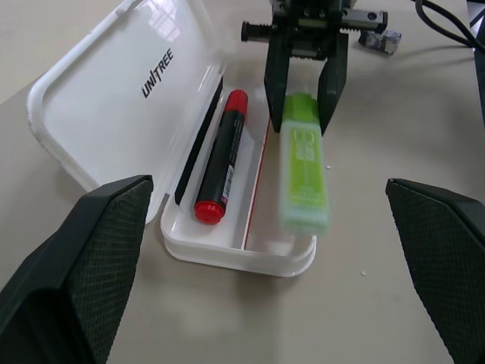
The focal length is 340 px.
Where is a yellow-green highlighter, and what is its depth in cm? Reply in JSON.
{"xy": [303, 193], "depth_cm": 16.7}
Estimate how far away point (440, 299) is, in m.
0.075
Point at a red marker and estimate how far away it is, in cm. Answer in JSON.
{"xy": [212, 199], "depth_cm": 20.3}
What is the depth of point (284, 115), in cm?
22.4
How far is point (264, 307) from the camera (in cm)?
17.6
